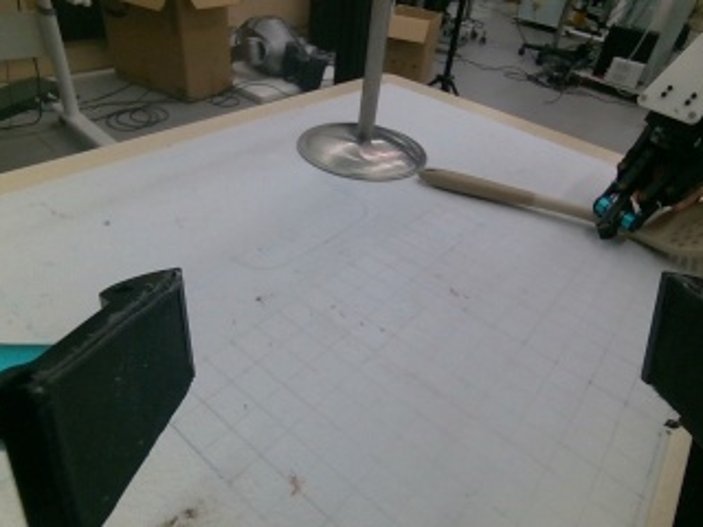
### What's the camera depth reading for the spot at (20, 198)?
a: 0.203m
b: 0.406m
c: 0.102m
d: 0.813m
b

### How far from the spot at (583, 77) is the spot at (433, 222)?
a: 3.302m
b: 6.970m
a

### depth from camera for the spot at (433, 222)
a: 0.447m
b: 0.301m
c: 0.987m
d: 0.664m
a

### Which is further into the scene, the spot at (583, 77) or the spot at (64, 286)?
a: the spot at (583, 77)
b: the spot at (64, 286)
a

